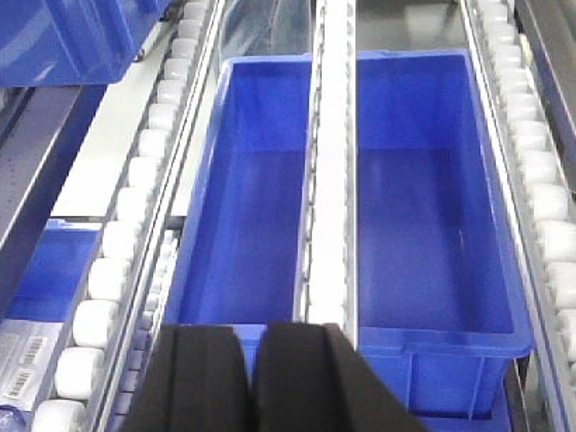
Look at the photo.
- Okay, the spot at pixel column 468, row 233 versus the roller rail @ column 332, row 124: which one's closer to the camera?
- Closer: the roller rail @ column 332, row 124
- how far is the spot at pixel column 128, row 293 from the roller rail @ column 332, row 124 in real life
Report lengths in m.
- About 0.215 m apart.
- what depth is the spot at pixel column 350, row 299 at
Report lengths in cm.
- 44.5 cm, roughly.
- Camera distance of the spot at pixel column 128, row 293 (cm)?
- Close to 44.9 cm.
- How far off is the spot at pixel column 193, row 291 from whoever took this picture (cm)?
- 80.9 cm.
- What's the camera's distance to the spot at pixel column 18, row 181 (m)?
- The spot at pixel column 18, row 181 sits about 0.512 m away.
